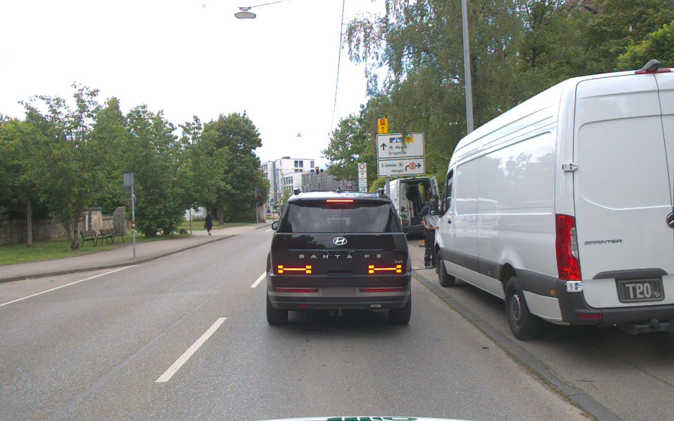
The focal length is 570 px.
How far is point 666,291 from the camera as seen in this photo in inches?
197

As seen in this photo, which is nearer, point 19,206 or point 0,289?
point 0,289

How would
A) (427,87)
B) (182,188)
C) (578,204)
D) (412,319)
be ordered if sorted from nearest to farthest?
(578,204)
(412,319)
(427,87)
(182,188)

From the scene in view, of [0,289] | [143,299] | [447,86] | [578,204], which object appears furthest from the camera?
[447,86]

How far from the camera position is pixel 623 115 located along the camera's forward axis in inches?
201

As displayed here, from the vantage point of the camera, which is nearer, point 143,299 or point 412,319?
point 412,319

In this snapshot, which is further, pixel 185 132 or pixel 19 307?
pixel 185 132

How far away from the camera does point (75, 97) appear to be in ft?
74.1

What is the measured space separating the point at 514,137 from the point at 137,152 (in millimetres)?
28966

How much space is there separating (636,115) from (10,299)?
11843mm

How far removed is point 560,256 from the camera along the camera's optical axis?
5.30 metres

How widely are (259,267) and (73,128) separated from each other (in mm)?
11536

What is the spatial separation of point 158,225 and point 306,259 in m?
29.0

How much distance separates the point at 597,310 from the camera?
4.97 m

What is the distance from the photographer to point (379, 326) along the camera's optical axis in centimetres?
701

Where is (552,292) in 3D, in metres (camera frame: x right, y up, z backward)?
(2.05, -0.79, -5.53)

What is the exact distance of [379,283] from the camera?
6686 mm

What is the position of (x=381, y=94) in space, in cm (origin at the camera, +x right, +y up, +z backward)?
(167, 459, -2429)

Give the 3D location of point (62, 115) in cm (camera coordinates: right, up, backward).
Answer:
(-1108, 345, -2240)

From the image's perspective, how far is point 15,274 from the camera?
15770mm

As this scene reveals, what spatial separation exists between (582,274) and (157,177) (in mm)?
31010

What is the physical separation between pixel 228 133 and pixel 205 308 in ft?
173

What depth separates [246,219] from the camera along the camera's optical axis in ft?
239
